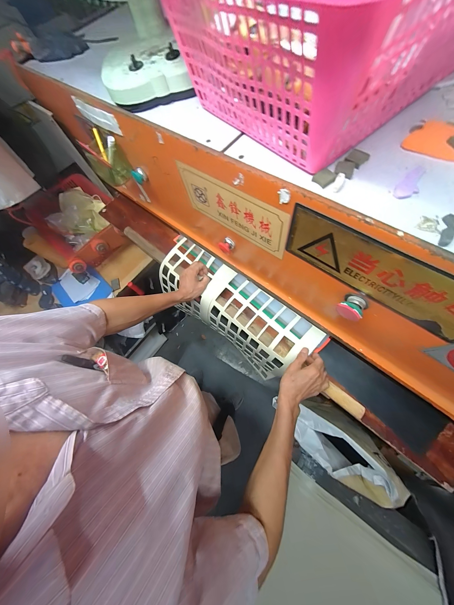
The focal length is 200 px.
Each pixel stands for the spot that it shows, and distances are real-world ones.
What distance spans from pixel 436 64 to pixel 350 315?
343 mm

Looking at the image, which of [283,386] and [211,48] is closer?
[211,48]

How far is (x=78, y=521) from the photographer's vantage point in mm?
158

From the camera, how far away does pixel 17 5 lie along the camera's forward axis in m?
1.113

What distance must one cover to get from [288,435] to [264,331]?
0.250 m

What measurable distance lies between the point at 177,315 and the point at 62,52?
1.310 metres

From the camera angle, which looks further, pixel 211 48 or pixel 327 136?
pixel 211 48

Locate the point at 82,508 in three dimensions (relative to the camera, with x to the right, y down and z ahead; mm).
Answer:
(-118, 168, 163)

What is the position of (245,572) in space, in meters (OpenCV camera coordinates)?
(0.021, 0.316, 0.233)

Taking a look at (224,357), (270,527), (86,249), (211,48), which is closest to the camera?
(211,48)

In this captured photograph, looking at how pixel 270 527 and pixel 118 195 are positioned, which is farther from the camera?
pixel 118 195

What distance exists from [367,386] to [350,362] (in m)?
0.065

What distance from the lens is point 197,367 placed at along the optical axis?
1538 millimetres

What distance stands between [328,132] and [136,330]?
55.72 inches

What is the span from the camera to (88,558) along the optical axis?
15.0 centimetres

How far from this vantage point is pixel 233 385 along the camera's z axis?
1.403 meters

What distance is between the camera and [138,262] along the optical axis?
3.418 feet

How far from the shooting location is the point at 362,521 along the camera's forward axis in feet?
2.166

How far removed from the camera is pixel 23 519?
0.438 ft

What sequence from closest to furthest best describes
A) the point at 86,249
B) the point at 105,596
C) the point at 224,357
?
the point at 105,596 → the point at 86,249 → the point at 224,357

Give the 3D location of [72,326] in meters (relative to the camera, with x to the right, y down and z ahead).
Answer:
(-0.266, 0.041, 0.343)

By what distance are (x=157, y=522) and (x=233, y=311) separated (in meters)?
0.471

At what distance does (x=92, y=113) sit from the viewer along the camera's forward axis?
1.610 ft
